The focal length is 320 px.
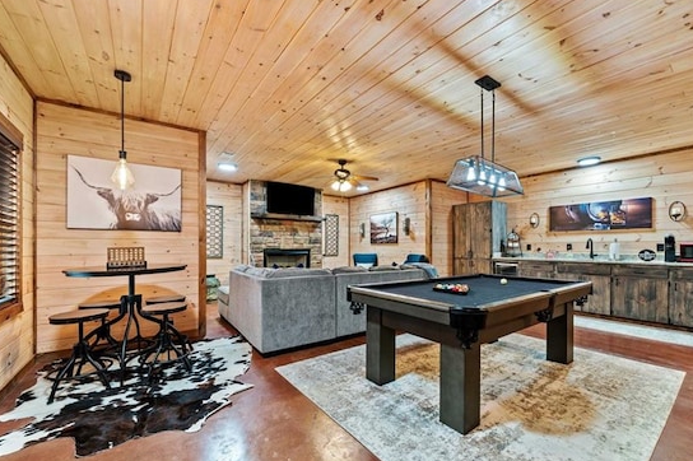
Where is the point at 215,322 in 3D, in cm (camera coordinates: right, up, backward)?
(-194, -139, -490)

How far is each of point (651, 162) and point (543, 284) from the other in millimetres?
3645

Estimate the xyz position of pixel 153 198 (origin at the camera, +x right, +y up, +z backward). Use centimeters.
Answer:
(-224, 37, -390)

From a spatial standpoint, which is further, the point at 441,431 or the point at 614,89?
the point at 614,89

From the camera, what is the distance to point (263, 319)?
3.38 meters

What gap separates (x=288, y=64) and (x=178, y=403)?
2.73 m

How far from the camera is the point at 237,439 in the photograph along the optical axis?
1.96 meters

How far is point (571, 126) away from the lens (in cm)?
380

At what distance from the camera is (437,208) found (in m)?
7.09

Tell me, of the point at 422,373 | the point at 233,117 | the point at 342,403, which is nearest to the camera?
the point at 342,403

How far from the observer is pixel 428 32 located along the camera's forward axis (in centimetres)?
218

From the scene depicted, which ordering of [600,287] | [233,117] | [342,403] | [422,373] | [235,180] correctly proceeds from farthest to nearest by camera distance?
1. [235,180]
2. [600,287]
3. [233,117]
4. [422,373]
5. [342,403]

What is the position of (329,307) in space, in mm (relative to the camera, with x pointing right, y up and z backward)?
(-192, -907, -3785)

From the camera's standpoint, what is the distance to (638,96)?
3.00 meters

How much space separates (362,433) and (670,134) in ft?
17.1

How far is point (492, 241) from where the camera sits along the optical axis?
6.23 metres

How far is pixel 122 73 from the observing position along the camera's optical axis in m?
2.86

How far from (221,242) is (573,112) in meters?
6.96

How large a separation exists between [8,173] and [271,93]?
7.49 feet

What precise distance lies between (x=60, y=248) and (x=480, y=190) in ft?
14.8

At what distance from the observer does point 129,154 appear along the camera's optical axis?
12.5 ft

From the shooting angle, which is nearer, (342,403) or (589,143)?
(342,403)
